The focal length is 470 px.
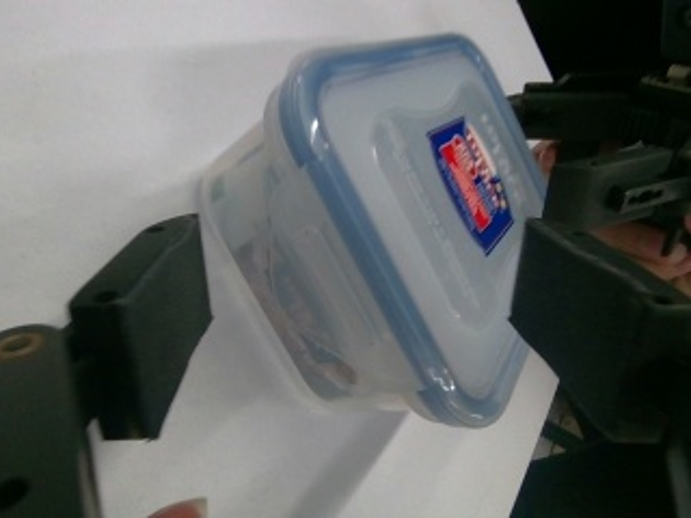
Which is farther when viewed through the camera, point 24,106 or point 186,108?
point 186,108

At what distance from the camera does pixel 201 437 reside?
0.358 ft

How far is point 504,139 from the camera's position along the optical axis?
166mm

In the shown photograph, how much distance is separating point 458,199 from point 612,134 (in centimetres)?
13.4

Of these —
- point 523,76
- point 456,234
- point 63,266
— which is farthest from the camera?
point 523,76

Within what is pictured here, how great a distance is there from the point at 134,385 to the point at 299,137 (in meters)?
0.053

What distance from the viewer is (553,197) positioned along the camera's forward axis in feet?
0.551

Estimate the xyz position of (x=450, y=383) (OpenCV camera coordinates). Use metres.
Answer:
(0.022, 0.026, 0.100)

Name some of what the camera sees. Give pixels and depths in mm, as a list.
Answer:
- container (381, 214): 100 mm

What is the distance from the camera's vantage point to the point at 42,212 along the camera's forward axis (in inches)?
3.83

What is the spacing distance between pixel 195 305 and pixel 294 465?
58 mm

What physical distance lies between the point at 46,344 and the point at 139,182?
59mm

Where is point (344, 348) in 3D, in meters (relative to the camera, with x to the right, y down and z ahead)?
(0.000, 0.021, 0.111)

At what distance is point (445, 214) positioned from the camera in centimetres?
11.8

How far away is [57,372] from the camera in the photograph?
61 millimetres

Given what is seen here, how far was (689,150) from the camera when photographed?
17.7 cm

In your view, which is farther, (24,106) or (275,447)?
(275,447)

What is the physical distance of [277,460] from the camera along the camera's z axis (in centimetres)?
12.2
